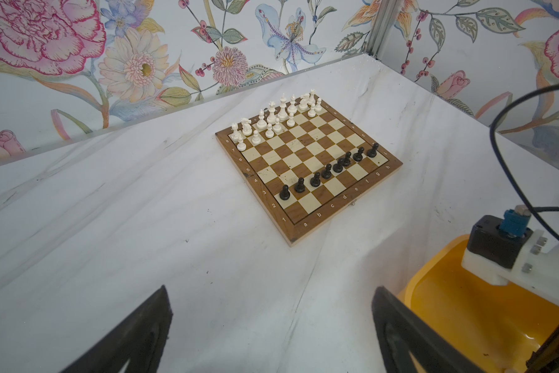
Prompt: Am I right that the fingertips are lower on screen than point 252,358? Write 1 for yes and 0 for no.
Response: 0

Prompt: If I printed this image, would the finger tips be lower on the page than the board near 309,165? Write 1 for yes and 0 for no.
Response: 1

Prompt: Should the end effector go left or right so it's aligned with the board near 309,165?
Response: right

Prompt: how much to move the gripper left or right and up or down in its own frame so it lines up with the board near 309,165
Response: right 0.066 meters / down 0.046 meters

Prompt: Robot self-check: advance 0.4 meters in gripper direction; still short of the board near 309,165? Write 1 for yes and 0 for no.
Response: 0

